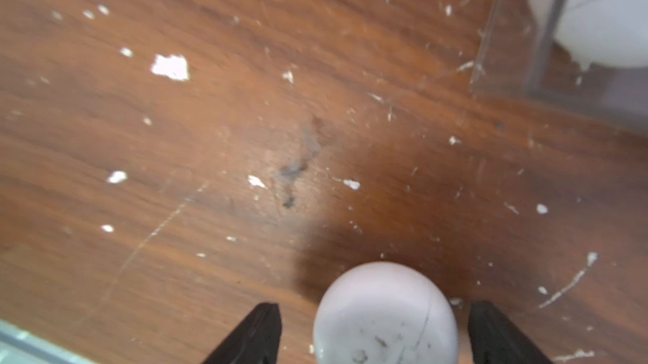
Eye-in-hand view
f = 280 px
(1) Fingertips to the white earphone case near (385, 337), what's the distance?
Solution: 0.012 meters in a straight line.
